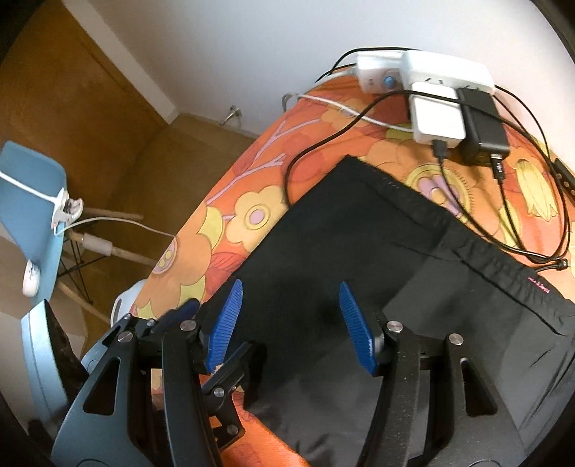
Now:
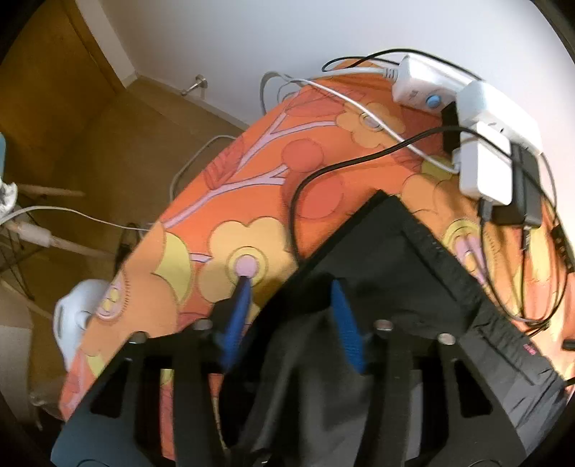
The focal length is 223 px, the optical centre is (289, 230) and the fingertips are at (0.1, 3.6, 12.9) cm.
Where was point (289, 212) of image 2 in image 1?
[284, 179]
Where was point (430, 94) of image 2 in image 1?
[383, 77]
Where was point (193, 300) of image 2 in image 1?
[222, 244]
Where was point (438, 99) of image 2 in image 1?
[391, 79]
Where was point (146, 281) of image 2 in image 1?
[192, 239]
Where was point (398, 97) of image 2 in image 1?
[364, 89]
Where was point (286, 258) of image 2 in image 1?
[282, 207]
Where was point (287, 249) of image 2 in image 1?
[283, 201]
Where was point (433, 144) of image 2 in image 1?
[398, 116]
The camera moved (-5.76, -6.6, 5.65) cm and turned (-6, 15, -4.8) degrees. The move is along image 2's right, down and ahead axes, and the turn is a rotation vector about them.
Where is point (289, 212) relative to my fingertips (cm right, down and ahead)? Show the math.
Same point in image 1: (284, 179)
Lens distortion: small
Without the rotation = (284, 179) rotated by (6, -15, 4.8) degrees = (228, 148)
Shift in y = 148 - 212 = -64 px
Pixels from centre = 148 - 230 = -82 px
Depth = (focal length * move down - pixels from centre * move ahead) / shift = (223 * (-6.6) - (-82) * 5.65) / (-64) = (-1471.8 - (-463.3)) / (-64) = -1008.5 / (-64) = 15.8 cm
Right of the camera = (x - centre x) * depth / focal length = (289 - 289) * 15.8 / 223 = 0.0 cm
Down from the camera = (y - centre y) * depth / focal length = (212 - 230) * 15.8 / 223 = -1.3 cm
From the fingertips = (right, down, depth) - fingertips = (0.0, -1.3, 15.8) - (0.1, 3.6, 12.9) = (-0.1, -4.9, 2.9) cm
If I closed now, would that point be between the fingertips? no
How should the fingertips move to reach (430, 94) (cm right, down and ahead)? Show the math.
Same point in image 1: (383, 77)
Lens distortion: too large to triangulate
Estimated depth ~ 14.7 cm
Right of the camera ~ 13.3 cm
Down from the camera ~ -12.8 cm
From the fingertips = (right, down, depth) - fingertips = (13.3, -12.8, 14.7) - (0.1, 3.6, 12.9) = (13.2, -16.4, 1.8) cm
If I closed now, would that point be between the fingertips? no
